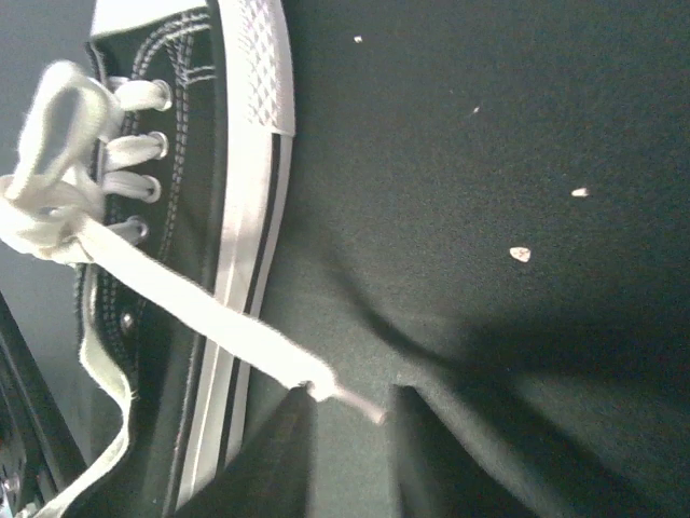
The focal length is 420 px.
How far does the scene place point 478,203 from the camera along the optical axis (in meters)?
0.102

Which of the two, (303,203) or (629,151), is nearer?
(629,151)

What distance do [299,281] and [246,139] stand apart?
48mm

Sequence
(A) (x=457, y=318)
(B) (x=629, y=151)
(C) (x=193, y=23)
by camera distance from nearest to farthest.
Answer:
(B) (x=629, y=151), (A) (x=457, y=318), (C) (x=193, y=23)

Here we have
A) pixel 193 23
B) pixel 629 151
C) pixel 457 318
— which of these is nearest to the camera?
pixel 629 151

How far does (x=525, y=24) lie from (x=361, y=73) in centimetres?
4.7

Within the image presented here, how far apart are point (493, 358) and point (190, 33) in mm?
126

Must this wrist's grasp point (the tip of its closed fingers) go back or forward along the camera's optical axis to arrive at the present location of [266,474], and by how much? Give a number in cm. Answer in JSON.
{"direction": "back", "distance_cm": 2.9}

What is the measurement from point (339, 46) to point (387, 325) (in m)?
0.087

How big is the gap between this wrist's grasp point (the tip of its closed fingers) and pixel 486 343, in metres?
0.035

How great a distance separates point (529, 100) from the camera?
94 mm

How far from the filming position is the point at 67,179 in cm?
12.5

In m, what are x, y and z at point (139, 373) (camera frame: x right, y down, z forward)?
(-0.068, 0.038, 0.142)

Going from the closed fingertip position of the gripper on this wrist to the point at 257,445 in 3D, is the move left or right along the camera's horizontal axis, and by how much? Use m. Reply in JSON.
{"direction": "left", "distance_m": 0.017}

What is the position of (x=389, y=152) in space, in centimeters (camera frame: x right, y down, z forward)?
(1.4, -3.0, 11.9)

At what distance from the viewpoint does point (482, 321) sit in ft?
0.331

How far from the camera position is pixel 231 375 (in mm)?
148

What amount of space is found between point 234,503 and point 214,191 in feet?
0.301

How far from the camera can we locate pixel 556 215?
0.091 meters

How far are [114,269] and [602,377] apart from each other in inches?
4.65

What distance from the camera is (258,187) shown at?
0.132 meters

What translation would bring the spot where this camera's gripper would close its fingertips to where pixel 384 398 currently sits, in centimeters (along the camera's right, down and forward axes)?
(1.0, 0.6, 2.3)

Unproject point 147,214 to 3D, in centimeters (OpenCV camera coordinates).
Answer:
(-6.8, -1.6, 14.8)

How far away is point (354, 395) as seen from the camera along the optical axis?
0.126 metres

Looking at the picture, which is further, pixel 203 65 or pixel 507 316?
pixel 203 65

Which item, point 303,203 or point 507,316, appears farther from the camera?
point 303,203

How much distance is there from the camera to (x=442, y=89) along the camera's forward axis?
0.355 feet
